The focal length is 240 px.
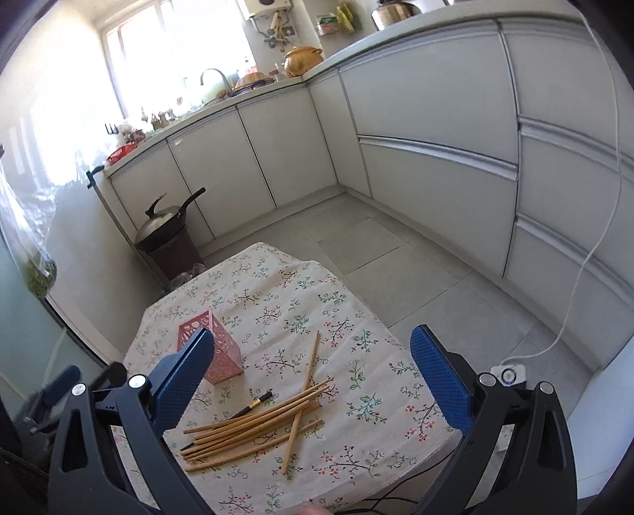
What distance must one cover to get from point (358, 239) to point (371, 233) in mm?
65

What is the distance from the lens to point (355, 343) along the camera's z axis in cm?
35.7

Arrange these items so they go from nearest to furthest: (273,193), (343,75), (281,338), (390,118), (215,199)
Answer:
(281,338), (390,118), (343,75), (215,199), (273,193)

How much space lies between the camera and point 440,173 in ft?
1.997

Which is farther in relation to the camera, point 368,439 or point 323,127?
point 323,127

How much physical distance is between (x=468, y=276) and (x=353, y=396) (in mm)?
623

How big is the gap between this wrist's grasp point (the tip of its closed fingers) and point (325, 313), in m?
0.306

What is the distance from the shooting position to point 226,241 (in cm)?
138.2

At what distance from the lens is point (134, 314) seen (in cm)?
83.8

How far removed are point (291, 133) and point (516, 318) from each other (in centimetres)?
130.6

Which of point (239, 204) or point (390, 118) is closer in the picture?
point (390, 118)

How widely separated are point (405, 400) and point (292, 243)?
1007 mm

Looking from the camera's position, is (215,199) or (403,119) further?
(215,199)

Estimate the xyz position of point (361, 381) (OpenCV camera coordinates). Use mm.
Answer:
(68, 166, 305)

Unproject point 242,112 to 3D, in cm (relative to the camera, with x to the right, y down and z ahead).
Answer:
(-36.3, -77.0, 105.3)

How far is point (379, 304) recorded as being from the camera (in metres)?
0.740

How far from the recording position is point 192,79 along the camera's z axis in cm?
126.7

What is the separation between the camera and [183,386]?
7.7cm

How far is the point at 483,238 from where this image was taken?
0.556 m

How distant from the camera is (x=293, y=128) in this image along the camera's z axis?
1.181m

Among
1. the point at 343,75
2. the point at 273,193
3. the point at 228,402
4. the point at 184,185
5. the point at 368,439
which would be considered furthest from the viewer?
the point at 273,193

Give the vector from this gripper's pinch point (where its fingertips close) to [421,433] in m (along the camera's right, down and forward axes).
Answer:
(0.129, 0.168, 0.088)

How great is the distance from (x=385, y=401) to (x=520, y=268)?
19.61 inches

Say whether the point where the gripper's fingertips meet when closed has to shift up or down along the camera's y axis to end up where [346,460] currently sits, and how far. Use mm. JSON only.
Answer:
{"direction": "down", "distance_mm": 203}

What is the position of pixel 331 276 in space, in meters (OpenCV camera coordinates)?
(0.038, 0.031, 0.511)

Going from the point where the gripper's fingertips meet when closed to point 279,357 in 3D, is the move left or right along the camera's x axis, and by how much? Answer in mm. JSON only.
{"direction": "left", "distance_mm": 56}

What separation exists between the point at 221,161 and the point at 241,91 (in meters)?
0.494
